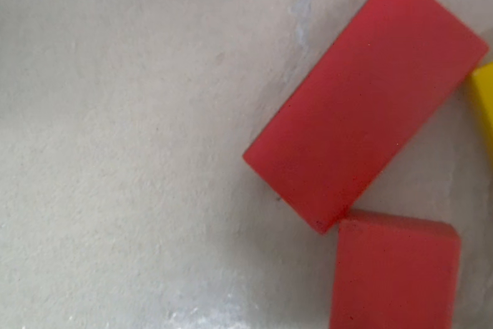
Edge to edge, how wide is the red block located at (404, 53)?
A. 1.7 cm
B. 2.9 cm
B
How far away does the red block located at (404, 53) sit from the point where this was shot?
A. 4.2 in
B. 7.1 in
A
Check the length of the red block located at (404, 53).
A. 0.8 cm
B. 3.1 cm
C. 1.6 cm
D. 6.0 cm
D
